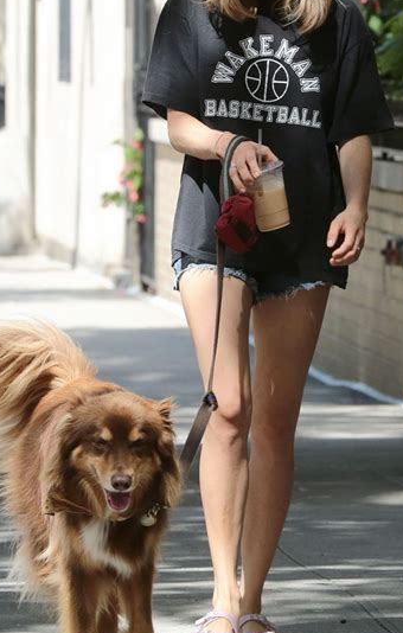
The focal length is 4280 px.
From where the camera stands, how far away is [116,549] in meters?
10.7

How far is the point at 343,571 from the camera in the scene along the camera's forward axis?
14256 millimetres

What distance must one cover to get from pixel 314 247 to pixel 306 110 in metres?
0.38

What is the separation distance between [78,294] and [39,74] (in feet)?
54.8

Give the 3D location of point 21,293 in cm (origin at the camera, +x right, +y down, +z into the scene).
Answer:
(-174, -22, 4142)

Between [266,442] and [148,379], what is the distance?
15833 millimetres

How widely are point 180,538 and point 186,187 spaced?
14.6 ft

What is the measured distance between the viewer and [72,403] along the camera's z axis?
10754mm

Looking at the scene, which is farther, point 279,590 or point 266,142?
point 279,590

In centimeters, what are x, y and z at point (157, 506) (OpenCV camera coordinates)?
(-11, 47, 1068)

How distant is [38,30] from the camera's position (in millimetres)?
58509

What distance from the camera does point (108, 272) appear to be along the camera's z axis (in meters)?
45.4

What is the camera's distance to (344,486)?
18942 millimetres

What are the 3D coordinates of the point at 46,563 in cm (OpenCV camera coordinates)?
(-41, 65, 1125)

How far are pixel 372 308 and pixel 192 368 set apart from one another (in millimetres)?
1879

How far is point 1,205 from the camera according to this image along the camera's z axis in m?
53.7

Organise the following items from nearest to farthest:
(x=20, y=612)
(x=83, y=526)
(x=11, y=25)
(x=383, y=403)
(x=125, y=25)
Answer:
1. (x=83, y=526)
2. (x=20, y=612)
3. (x=383, y=403)
4. (x=125, y=25)
5. (x=11, y=25)

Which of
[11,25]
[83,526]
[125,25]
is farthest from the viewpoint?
[11,25]

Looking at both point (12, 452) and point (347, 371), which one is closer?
point (12, 452)

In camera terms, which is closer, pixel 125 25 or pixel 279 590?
pixel 279 590

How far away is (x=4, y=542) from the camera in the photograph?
15.6 meters

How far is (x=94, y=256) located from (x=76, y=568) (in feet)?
121

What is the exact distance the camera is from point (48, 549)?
11173mm
